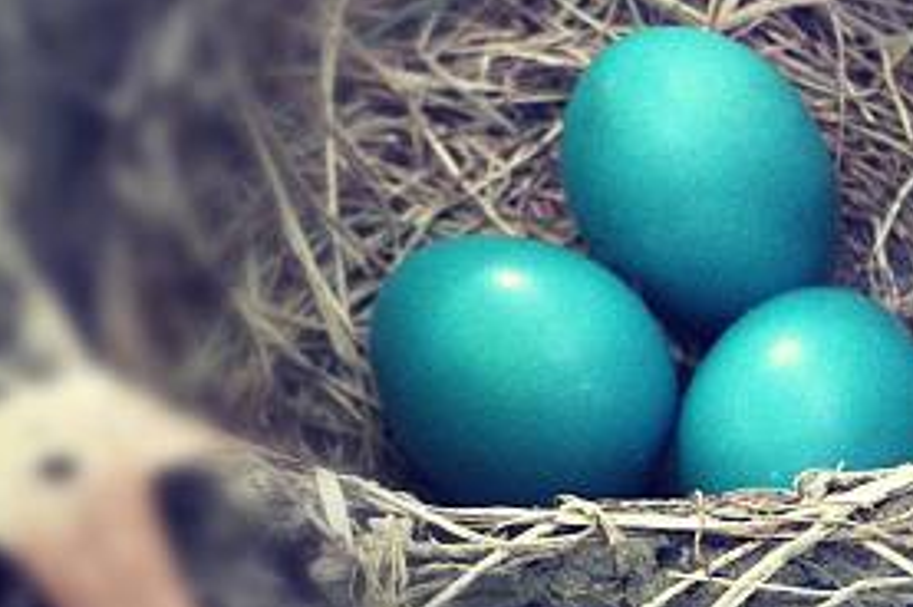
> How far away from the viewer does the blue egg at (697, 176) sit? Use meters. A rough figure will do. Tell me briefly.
The blue egg at (697, 176) sits 0.29 m from the camera.
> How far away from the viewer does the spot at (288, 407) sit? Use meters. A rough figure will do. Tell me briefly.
The spot at (288, 407) sits 0.29 m from the camera.
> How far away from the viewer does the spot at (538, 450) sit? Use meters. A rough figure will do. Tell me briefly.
The spot at (538, 450) sits 0.28 m from the camera.
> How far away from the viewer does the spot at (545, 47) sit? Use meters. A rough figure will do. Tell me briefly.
The spot at (545, 47) sits 0.31 m from the camera.
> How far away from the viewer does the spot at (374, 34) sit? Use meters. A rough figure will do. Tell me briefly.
The spot at (374, 34) sits 0.30 m from the camera.
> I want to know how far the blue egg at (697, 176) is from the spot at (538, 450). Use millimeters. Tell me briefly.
Straight-line distance, the blue egg at (697, 176) to the spot at (538, 450): 29 mm.
